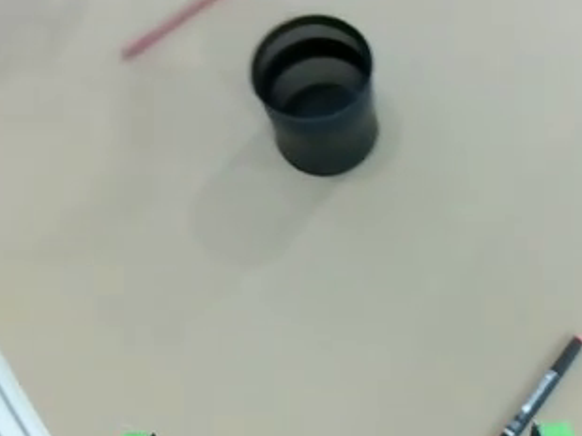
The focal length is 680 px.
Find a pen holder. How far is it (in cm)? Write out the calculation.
Location: (310, 66)
Edges: (292, 21), (352, 167)
Apparent size = sqrt((352 - 292)**2 + (167 - 21)**2) = 158 px
True size ~ 11.7 cm
Distance = focal length * true size / apparent size = 680 * 11.7 / 158 = 50.4 cm
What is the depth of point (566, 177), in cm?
50.7
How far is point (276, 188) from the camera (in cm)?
52.5
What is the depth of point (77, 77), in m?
0.571
